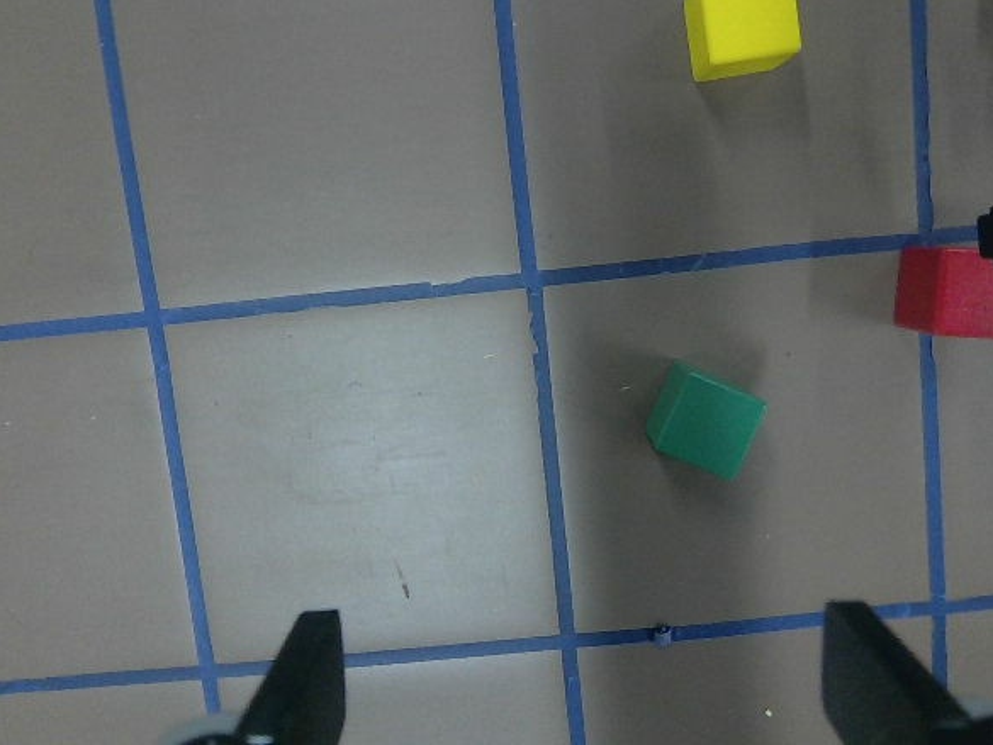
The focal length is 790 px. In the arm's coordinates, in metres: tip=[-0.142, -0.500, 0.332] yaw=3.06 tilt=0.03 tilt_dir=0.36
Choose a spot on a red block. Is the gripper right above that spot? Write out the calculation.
Red block: pixel (954, 294)
Going straight down, the gripper lands at: (549, 368)
Error right in the image ≈ 0.224 m
Error up in the image ≈ 0.048 m
Image right, in the arm's axes = (cos(yaw), sin(yaw)) = (cos(3.06), sin(3.06)) = (-0.997, 0.082)
Image up, in the arm's axes = (-sin(yaw), cos(yaw)) = (-0.082, -0.997)
Move = error right · image right + error up · image up = 0.224 · (-0.997, 0.082) + 0.048 · (-0.082, -0.997) = (-0.227, -0.029) m
Goal = tip + move = (-0.142, -0.500) + (-0.227, -0.029) = (-0.369, -0.529) m
Distance to move = √((-0.227)² + (-0.029)²) = 0.229 m
Lined up (within 0.02 m)? 0.229 ≥ 0.02, so no
